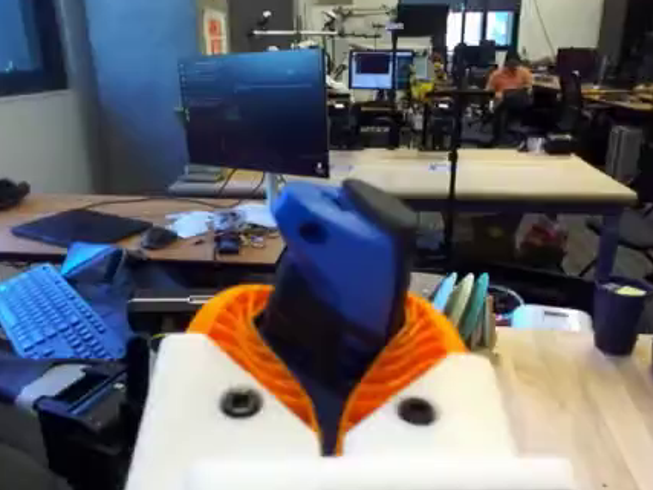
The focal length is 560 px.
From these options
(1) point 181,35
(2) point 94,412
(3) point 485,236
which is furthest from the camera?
(1) point 181,35

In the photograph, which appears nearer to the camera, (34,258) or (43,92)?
(34,258)

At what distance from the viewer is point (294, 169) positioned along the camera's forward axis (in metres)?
1.650

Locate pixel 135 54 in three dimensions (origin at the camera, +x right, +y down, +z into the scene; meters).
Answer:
(-1.100, -1.096, 3.201)

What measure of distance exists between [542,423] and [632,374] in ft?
0.626

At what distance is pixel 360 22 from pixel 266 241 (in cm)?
385.8

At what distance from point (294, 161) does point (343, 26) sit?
3672 millimetres

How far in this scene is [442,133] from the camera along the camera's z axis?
3.014 metres

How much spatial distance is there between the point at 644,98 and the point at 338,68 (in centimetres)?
246.7

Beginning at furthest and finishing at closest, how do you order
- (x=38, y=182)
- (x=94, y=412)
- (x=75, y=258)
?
(x=38, y=182), (x=75, y=258), (x=94, y=412)

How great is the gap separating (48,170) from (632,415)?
296.2cm

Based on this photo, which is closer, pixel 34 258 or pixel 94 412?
pixel 94 412

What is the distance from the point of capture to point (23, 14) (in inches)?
110.34

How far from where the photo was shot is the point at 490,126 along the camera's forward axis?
4.945 meters

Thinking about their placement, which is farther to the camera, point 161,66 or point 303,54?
point 161,66

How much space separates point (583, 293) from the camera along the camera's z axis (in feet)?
6.435

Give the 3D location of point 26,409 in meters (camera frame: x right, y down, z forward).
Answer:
(-0.219, 0.120, 0.404)

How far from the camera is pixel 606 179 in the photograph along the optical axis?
2.219 m

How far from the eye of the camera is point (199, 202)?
6.375ft

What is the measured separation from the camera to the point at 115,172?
11.204ft

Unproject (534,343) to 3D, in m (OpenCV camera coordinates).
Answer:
(0.315, 0.150, 0.853)

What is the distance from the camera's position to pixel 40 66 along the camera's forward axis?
114.42 inches

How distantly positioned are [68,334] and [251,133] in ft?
3.181
